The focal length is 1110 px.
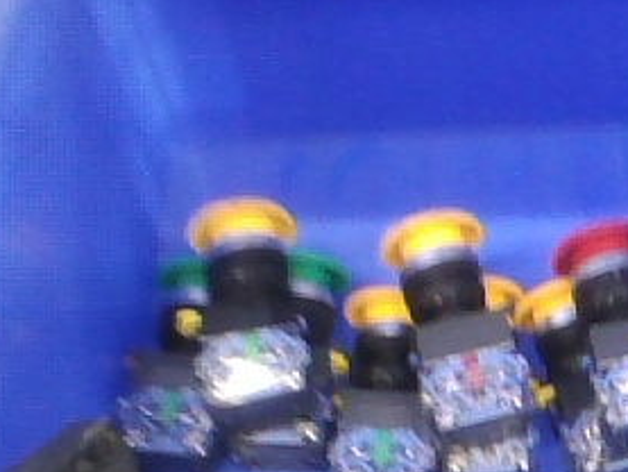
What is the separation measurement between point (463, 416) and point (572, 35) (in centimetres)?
16.7

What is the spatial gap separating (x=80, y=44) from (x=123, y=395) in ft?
0.409

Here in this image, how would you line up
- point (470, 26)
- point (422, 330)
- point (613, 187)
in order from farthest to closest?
point (613, 187) → point (470, 26) → point (422, 330)

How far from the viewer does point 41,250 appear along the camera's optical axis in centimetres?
34.8

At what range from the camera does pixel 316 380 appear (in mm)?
391

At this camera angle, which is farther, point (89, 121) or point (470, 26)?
point (470, 26)

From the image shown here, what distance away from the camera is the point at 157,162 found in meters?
0.472

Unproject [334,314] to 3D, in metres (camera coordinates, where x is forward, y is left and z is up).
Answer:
(0.420, -0.008, -0.029)

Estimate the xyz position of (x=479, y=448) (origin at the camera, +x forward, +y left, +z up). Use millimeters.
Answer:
(380, -57, -73)

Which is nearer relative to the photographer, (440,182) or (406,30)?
(406,30)

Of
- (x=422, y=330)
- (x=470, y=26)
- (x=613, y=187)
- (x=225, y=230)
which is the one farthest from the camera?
(x=613, y=187)

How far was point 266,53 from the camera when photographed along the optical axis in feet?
1.483

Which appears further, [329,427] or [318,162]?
[318,162]

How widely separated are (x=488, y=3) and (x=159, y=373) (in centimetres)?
18.4

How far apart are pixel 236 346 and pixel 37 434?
7.0cm

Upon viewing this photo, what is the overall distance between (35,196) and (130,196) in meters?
0.093

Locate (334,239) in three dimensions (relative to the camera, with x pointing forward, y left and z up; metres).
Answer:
(0.467, -0.009, -0.001)

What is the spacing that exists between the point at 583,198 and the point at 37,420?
241mm

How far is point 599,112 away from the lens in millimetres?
471

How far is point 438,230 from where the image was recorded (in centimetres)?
39.0

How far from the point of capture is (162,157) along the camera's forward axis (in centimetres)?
47.8

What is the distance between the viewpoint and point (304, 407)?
38.4 centimetres

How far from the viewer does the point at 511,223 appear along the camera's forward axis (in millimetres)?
461
